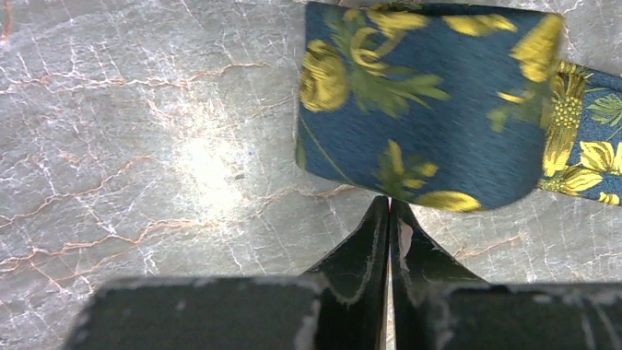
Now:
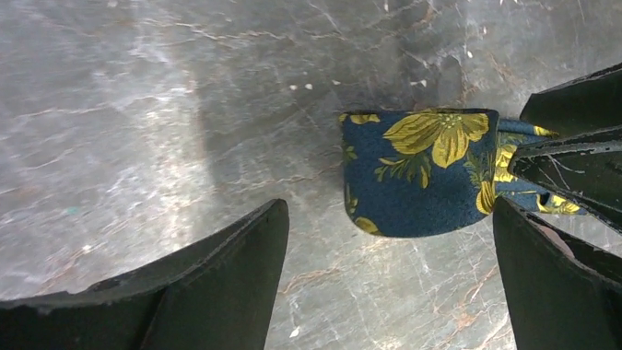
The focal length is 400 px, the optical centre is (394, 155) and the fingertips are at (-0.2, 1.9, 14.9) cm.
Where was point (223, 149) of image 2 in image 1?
[46, 24]
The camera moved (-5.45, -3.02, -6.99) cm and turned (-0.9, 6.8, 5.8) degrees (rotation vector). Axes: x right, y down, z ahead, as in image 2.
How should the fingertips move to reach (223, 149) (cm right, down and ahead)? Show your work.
Match in image 1: (46, 24)
Lens distortion: small
Without the rotation = (46, 24) rotated by (0.9, -6.8, -5.8) degrees = (-64, 43)
Disparity in x = -64 - 223 = -287 px
Pixels from centre = -64 - 394 = -458 px
Depth = (focal length * move right - pixels from centre * move ahead) / disparity = (400 * (-5.45) - (-458) * (-6.99)) / (-287) = (-2180 - 3201.42) / (-287) = -5381.42 / (-287) = 18.8 cm
Right of the camera = (x - centre x) * depth / focal length = (223 - 394) * 18.8 / 400 = -8.0 cm
Down from the camera = (y - centre y) * depth / focal length = (149 - 155) * 18.8 / 400 = -0.3 cm
Offset = (right, down, depth) - fingertips = (-8.0, -0.3, 18.8) - (-0.2, 1.9, 14.9) = (-7.8, -2.2, 3.9) cm
Between the fingers? no
